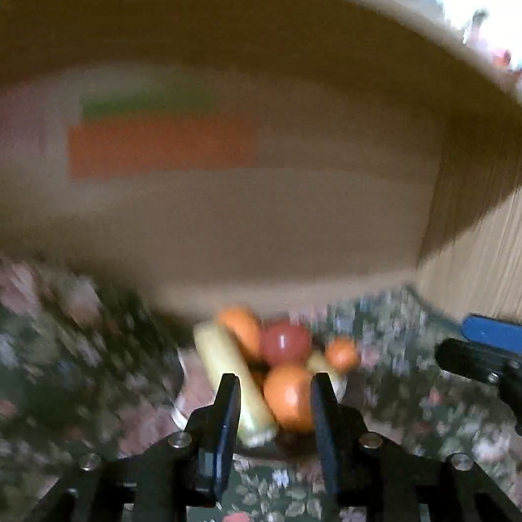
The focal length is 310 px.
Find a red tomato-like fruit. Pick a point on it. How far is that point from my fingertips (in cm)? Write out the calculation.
Where the fingertips would meet: at (275, 384), depth ~ 13.1 cm
Red tomato-like fruit: at (286, 342), depth ~ 27.4 cm
Ahead = object depth - fingertip depth = 27.4 - 13.1 = 14.3 cm
Right of the fingertips ~ 0.9 cm
Down from the fingertips ~ -0.2 cm
Distance = sqrt(ahead**2 + right**2 + down**2) = sqrt(14.3**2 + 0.9**2 + (-0.2)**2) = 14.3 cm
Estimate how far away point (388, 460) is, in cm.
6.6
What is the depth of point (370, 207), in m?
0.41
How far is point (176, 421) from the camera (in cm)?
22.6
